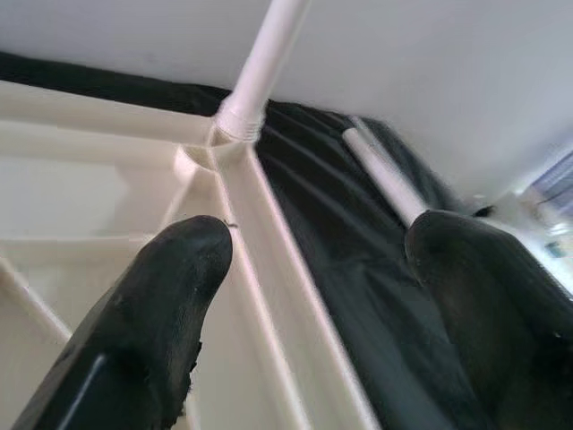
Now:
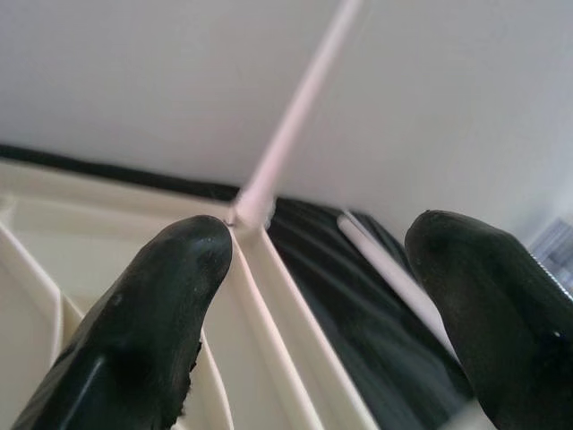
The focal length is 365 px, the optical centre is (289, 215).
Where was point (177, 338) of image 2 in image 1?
on the gripper
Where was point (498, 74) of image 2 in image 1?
out of view
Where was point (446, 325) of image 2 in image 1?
on the gripper
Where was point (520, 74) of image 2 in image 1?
out of view
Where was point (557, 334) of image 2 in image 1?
on the gripper
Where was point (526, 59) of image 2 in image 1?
out of view
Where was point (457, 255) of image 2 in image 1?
on the gripper
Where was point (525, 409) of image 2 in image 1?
on the gripper
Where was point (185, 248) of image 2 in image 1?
on the gripper
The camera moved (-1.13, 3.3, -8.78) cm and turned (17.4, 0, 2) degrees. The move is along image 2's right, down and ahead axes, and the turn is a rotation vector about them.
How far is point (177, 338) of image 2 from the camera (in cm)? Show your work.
Match in image 1: it moves with the camera, so can't triangulate
Estimated depth ≈ 6.5 cm
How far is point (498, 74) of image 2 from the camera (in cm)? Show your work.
Match in image 1: out of view, so can't triangulate
Estimated depth ≈ 81.0 cm
